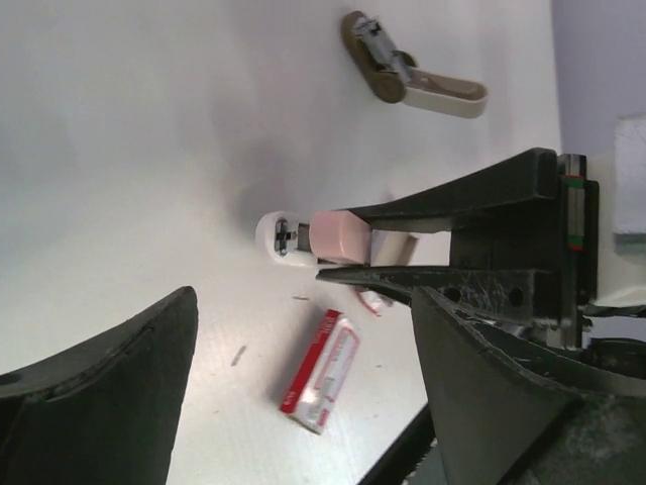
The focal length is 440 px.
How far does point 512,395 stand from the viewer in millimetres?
77

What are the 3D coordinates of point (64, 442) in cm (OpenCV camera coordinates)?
(-4.0, 3.1, 6.6)

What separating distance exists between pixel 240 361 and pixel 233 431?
3.8 centimetres

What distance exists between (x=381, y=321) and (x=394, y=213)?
130 mm

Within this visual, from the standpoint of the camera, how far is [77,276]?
17.4cm

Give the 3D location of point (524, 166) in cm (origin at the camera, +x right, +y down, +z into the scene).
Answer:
(8.1, -3.1, 17.8)

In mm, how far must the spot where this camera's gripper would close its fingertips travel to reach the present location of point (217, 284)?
89

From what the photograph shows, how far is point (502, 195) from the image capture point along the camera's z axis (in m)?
0.185

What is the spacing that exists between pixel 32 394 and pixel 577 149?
2.602ft

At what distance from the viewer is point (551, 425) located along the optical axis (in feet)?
0.212

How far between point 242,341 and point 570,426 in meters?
0.195

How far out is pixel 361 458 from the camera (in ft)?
1.038

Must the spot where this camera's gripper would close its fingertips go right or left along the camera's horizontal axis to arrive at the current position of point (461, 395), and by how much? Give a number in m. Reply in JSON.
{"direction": "right", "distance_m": 0.039}

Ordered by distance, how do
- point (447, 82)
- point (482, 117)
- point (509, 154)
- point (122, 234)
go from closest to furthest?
1. point (122, 234)
2. point (447, 82)
3. point (482, 117)
4. point (509, 154)

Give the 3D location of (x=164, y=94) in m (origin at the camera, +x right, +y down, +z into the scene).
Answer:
(-0.074, -0.069, 0.201)

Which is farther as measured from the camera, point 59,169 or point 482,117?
point 482,117

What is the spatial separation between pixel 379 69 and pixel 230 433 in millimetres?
251

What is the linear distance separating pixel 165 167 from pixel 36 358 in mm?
96

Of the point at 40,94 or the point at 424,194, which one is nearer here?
the point at 40,94

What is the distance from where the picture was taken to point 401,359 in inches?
13.86

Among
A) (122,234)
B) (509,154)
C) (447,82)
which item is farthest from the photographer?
(509,154)

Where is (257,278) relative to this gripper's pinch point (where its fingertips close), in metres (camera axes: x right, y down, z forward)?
(-0.030, 0.001, 0.094)

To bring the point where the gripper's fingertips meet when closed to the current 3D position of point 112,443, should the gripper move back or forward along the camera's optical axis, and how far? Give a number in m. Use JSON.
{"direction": "back", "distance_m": 0.067}

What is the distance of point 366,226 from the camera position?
0.726ft

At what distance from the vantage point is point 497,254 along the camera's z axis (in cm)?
20.7

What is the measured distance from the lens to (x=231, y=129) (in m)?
0.229

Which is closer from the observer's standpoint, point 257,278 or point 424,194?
point 424,194
